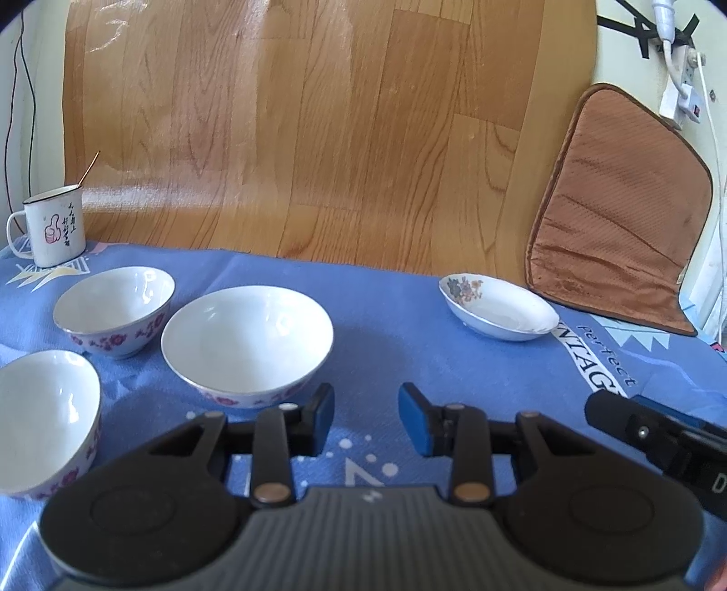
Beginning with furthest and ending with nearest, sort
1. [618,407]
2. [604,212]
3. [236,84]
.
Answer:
1. [604,212]
2. [236,84]
3. [618,407]

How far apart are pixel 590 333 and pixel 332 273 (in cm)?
27.7

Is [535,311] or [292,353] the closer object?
[292,353]

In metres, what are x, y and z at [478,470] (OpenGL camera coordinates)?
(0.023, -0.034, -0.065)

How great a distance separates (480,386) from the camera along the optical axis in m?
0.213

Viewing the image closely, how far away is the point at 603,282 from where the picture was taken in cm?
41.4

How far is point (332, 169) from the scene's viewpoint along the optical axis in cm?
37.7

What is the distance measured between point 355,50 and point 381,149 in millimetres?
128

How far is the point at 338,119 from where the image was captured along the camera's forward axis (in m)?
0.347

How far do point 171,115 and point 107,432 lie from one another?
393 mm

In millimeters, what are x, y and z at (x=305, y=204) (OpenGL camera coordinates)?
(-82, 131, -393)

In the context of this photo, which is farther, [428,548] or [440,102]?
[440,102]

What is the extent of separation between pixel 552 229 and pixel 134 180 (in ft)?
1.904

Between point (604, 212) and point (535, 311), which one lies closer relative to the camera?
point (535, 311)

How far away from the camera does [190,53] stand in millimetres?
282

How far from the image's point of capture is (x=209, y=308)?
0.187m

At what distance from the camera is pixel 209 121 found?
33.8 cm

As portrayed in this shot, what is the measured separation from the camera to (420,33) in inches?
11.26

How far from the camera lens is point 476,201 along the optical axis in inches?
15.68

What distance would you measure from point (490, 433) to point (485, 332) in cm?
19.0

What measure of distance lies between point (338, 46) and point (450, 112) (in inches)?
6.06

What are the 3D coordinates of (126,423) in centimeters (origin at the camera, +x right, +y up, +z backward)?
(-12.9, -5.9, -13.7)

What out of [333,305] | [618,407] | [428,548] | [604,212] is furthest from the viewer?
[604,212]
